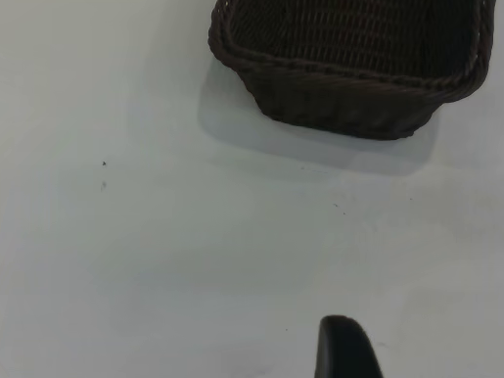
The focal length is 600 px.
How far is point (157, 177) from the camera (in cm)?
50.1
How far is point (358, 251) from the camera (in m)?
0.47
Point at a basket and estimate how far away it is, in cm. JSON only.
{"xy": [360, 59], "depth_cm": 53.3}
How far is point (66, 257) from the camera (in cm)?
47.1
